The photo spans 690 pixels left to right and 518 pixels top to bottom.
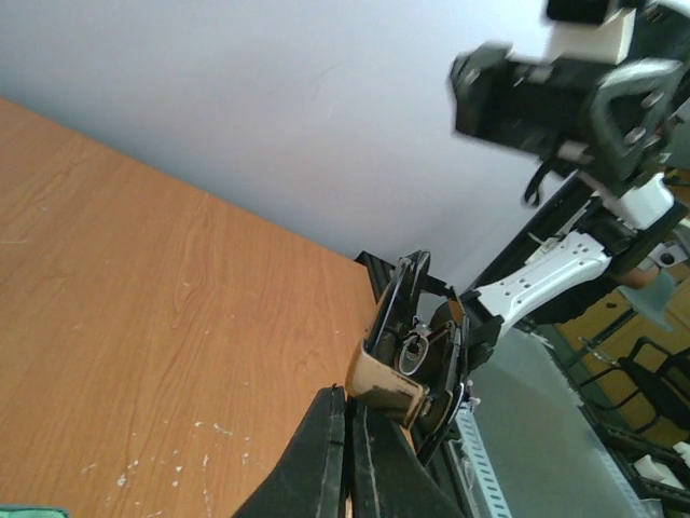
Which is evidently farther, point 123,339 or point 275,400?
point 275,400

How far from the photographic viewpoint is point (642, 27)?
11.74 inches

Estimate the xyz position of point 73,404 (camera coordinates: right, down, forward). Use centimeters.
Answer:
(-21.8, 11.7, 33.9)

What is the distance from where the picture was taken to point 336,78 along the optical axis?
0.681 meters

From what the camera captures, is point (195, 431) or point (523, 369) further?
point (523, 369)

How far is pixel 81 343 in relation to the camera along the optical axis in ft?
1.257

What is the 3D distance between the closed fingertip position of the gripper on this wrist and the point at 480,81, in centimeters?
26.1

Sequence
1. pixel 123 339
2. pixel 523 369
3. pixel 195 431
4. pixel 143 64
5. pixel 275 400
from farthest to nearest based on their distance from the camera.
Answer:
pixel 523 369 → pixel 143 64 → pixel 275 400 → pixel 123 339 → pixel 195 431

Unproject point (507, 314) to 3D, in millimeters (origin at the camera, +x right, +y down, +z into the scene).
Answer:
(215, 70, 546)

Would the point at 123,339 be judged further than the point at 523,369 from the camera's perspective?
No

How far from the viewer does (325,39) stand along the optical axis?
2.126 feet

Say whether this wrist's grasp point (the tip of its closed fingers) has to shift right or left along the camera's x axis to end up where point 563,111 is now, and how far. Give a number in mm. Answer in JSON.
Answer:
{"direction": "right", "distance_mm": 146}

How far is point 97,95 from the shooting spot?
65.1cm

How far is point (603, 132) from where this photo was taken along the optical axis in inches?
9.15

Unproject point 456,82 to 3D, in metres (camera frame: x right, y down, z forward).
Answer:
(0.074, -0.114, 0.268)

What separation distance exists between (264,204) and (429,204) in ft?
1.053

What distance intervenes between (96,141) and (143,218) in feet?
0.602

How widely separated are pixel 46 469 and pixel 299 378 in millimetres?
262

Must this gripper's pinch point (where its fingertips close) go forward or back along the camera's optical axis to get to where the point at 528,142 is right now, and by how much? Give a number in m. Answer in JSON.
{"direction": "forward", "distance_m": 0.200}

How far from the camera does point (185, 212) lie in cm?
63.6

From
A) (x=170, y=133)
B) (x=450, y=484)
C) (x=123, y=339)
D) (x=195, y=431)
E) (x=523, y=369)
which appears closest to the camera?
(x=195, y=431)

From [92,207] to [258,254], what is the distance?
0.761 ft

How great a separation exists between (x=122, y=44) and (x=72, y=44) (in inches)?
2.73

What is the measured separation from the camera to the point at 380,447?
0.217ft

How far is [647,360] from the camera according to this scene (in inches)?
110.19

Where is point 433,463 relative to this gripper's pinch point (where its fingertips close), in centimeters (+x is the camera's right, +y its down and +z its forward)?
(11.2, 21.5, 42.1)

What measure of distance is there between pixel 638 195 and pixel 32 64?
0.840 meters
